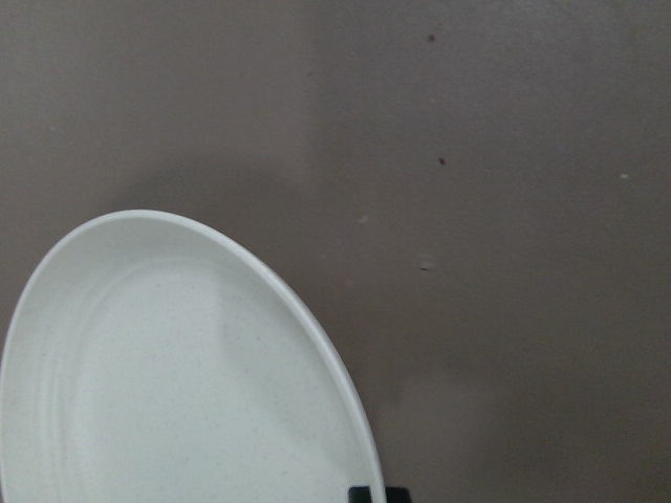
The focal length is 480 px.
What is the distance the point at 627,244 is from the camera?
0.599 ft

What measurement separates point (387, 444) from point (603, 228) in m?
0.13

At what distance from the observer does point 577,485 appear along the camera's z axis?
0.19 metres

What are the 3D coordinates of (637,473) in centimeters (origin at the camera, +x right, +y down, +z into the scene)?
(11.5, 8.5, 18.3)

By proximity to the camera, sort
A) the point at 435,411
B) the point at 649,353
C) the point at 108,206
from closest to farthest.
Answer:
1. the point at 649,353
2. the point at 435,411
3. the point at 108,206

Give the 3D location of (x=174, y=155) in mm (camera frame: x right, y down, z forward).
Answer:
(-81, -47, 241)

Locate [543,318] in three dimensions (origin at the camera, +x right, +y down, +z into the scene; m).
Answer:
(0.082, 0.027, 0.192)

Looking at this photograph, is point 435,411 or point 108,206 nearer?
point 435,411

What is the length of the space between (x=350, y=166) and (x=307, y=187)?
22 mm

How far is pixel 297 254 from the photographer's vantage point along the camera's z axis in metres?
0.22

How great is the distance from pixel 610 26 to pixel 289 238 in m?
0.15

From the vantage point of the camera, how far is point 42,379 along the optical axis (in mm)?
237

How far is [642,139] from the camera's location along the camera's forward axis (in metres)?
0.18

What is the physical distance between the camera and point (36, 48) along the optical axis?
26.5cm

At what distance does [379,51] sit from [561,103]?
77 millimetres

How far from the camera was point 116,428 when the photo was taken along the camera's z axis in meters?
0.23

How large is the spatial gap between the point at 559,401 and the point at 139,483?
19.2 cm

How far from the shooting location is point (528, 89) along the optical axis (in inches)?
7.52

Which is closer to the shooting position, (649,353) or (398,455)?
(649,353)

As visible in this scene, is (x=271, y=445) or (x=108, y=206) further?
(x=108, y=206)

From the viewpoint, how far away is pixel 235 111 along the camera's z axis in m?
0.23

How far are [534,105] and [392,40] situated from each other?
0.07 m

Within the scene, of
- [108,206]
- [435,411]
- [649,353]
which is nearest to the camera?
[649,353]
